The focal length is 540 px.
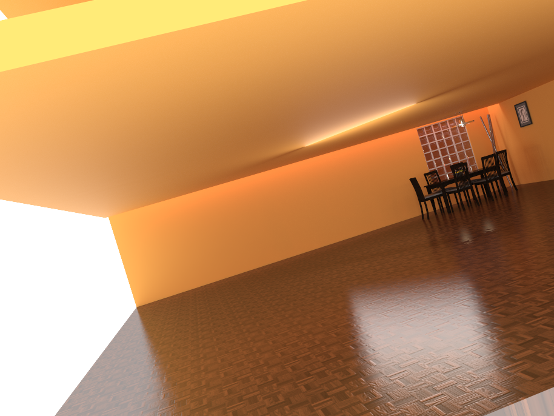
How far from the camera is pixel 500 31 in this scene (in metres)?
3.68

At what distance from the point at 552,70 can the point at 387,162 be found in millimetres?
3953

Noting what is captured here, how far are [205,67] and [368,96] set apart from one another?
102 inches

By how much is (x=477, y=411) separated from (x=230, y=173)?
652 cm

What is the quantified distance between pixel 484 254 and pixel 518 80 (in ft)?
11.4

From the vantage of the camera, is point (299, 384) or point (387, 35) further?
point (299, 384)

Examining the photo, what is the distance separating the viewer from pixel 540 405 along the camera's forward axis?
209 centimetres

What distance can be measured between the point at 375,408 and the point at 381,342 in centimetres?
97

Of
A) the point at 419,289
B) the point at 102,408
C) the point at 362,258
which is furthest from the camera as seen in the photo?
the point at 362,258

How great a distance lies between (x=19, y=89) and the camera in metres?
2.06

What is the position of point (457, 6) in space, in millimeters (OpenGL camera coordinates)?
(922, 1024, -2733)

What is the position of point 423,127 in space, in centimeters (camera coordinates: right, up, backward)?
(302, 166, -1104)

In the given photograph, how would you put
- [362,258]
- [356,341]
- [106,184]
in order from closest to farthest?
[356,341] → [106,184] → [362,258]

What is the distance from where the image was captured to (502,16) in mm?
3233

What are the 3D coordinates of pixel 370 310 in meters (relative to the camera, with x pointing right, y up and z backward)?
(0.75, -0.82, -4.26)

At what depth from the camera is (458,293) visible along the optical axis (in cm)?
395

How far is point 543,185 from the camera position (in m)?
9.48

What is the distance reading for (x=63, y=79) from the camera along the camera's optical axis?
209cm

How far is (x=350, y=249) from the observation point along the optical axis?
28.7 ft

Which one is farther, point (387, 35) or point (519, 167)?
point (519, 167)

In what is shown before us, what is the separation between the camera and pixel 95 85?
228 cm

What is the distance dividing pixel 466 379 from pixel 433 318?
113 centimetres

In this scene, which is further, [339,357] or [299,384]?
[339,357]
